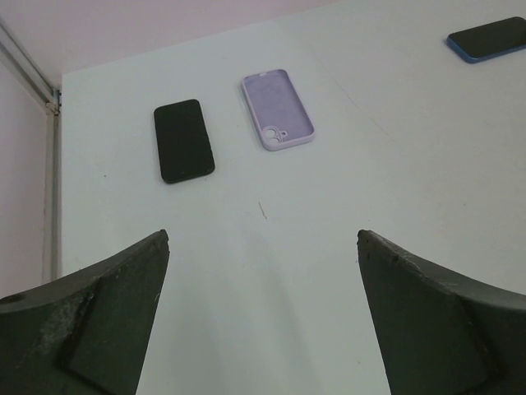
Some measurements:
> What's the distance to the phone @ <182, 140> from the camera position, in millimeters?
451 mm.
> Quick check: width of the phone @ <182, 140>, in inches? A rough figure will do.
3 in.
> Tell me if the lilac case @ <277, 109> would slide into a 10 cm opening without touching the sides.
Yes.
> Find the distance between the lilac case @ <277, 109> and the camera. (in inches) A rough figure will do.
19 in.
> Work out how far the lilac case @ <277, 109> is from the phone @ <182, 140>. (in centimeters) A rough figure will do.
14 cm.
